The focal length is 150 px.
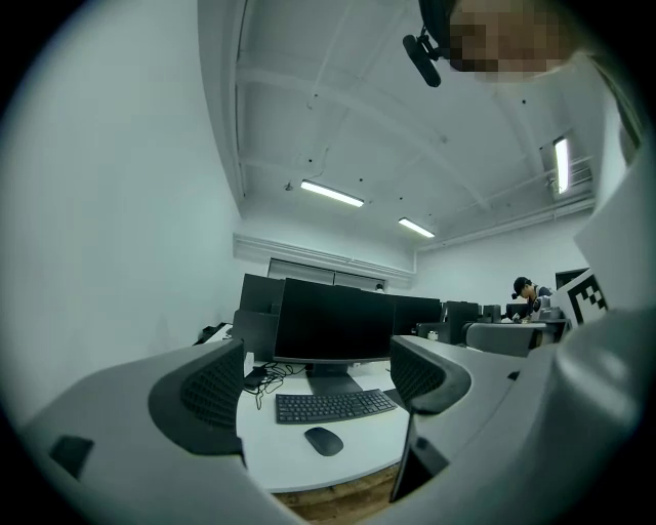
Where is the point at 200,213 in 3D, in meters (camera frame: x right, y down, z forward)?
(-1.488, -0.574, 1.478)

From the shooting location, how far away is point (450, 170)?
2068 mm

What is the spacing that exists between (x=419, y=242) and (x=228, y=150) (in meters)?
5.765

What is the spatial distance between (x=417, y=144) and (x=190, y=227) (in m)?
3.224

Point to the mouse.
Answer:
(323,441)

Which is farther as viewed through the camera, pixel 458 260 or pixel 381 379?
pixel 458 260

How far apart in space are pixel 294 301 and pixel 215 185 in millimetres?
2069

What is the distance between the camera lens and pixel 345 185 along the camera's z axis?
10.395ft

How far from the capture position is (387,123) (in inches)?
64.20

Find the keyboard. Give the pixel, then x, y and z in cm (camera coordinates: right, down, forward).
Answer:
(334,405), at (2.6, 48.5, 41.3)

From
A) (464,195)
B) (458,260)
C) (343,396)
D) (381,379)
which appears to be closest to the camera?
(343,396)

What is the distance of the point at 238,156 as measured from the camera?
225.3cm

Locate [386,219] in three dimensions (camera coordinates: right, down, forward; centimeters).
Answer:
(170.4, -121.5, 416.5)

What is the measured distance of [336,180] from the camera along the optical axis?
3077 mm

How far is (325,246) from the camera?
3977 mm

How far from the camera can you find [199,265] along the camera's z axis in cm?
172.2

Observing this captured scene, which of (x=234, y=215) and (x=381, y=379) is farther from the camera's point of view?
(x=234, y=215)

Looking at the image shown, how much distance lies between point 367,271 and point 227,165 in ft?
13.403

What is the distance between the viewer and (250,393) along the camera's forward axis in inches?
15.76
